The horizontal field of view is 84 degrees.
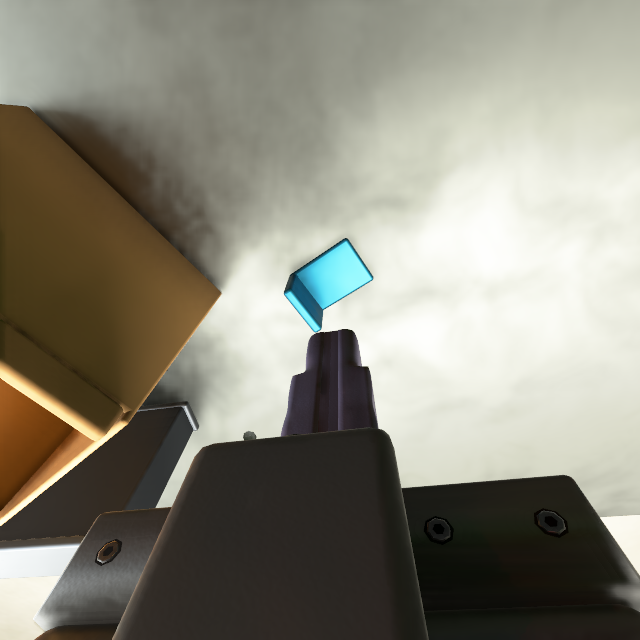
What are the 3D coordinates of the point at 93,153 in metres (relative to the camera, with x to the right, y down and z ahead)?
(-0.126, -0.093, 0.198)

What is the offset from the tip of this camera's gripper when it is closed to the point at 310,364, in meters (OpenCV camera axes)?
(-0.011, 0.000, -0.026)

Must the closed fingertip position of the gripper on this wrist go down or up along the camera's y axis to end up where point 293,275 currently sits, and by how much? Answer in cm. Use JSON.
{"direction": "up", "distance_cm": 4.4}

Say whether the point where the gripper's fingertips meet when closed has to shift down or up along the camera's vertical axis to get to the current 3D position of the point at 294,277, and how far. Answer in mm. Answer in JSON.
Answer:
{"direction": "up", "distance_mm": 42}

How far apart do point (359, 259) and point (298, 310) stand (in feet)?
0.16

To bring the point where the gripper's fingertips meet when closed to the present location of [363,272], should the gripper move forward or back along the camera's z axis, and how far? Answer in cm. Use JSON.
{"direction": "forward", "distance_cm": 6.1}

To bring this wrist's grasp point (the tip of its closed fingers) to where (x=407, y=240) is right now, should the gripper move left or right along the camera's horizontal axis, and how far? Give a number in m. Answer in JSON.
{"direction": "right", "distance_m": 0.045}

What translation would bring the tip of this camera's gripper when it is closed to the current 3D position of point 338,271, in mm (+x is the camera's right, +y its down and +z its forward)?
(4, -46, 62)

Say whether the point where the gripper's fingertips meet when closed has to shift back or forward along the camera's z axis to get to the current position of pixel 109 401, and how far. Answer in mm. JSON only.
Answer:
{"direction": "back", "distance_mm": 32}

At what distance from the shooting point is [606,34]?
16.4cm

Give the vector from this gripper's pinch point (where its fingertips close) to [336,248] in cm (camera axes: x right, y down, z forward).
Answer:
(0.2, -5.9, 5.5)

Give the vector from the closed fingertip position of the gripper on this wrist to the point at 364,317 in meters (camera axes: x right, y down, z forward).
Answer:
(0.022, -0.018, 0.080)

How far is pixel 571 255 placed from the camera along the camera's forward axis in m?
0.21

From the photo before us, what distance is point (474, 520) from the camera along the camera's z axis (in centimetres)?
6.0

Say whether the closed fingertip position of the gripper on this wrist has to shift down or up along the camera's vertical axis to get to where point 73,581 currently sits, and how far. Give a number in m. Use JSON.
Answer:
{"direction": "down", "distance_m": 0.030}

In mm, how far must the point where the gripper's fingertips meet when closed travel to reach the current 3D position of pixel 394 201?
101

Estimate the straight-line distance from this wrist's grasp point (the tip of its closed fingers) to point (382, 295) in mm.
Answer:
86

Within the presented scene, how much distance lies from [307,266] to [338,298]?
2.9cm

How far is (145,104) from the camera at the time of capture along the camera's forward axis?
186 millimetres

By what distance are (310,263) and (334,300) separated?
29 mm
